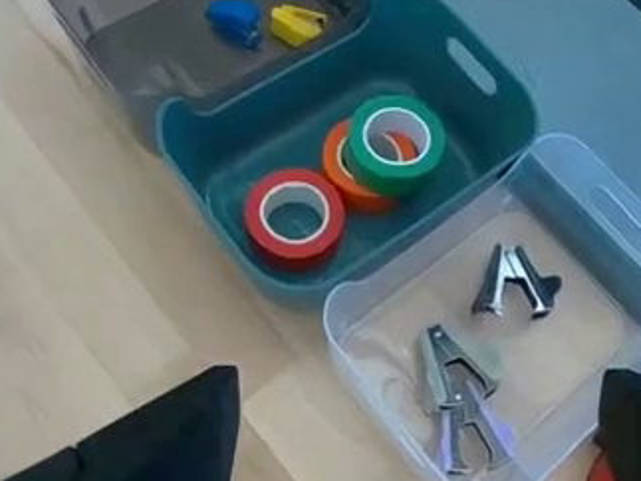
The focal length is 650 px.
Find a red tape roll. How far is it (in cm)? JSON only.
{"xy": [292, 185], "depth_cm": 41.1}
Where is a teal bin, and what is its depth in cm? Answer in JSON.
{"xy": [415, 56], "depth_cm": 44.6}
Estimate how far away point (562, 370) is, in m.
0.415
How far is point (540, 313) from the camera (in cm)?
40.9
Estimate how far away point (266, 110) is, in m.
0.426
